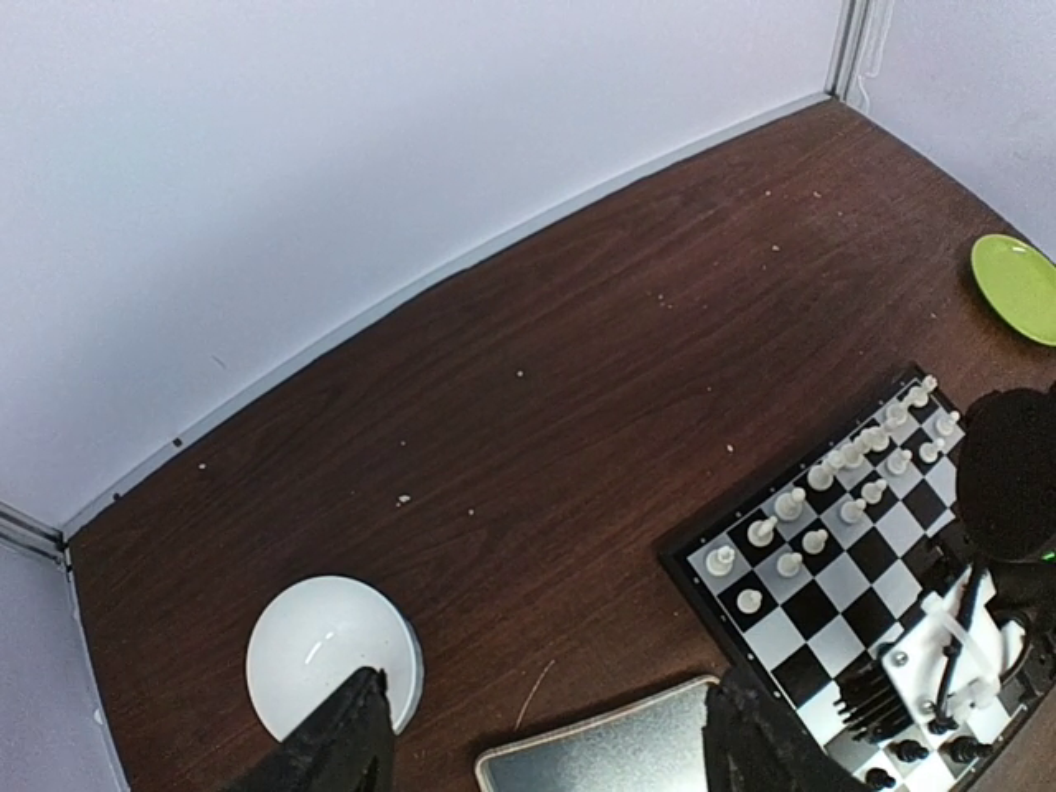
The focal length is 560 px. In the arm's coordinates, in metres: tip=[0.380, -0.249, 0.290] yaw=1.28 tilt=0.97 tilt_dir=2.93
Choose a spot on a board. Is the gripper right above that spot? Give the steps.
Board: pixel (822, 622)
Going straight down, the gripper lands at: (595, 708)
Gap right in the image ≈ 0.154 m
Gap up in the image ≈ 0.043 m
Image right, in the arm's axes = (cos(yaw), sin(yaw)) = (cos(1.28), sin(1.28)) = (0.287, 0.958)
Image up, in the arm's axes = (-sin(yaw), cos(yaw)) = (-0.958, 0.287)
Move = gap right × image right + gap up × image up = 0.154 × (0.287, 0.958) + 0.043 × (-0.958, 0.287) = (0.003, 0.160) m
Target = tip + move = (0.380, -0.249) + (0.003, 0.160) = (0.383, -0.089) m
Length of the move = √(0.003² + 0.160²) = 0.160 m
Lined up (within 0.02 m)? 0.160 ≥ 0.02, so no
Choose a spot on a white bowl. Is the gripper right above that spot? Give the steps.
White bowl: pixel (327, 627)
Going straight down, the gripper lands at: (595, 708)
Gap right in the image ≈ -0.177 m
Gap up in the image ≈ 0.045 m
Image right, in the arm's axes = (cos(yaw), sin(yaw)) = (cos(1.28), sin(1.28)) = (0.287, 0.958)
Image up, in the arm's axes = (-sin(yaw), cos(yaw)) = (-0.958, 0.287)
Move = gap right × image right + gap up × image up = -0.177 × (0.287, 0.958) + 0.045 × (-0.958, 0.287) = (-0.094, -0.157) m
Target = tip + move = (0.380, -0.249) + (-0.094, -0.157) = (0.286, -0.406) m
Length of the move = √((-0.094)² + (-0.157)²) = 0.183 m
Lined up (within 0.02 m)? 0.183 ≥ 0.02, so no
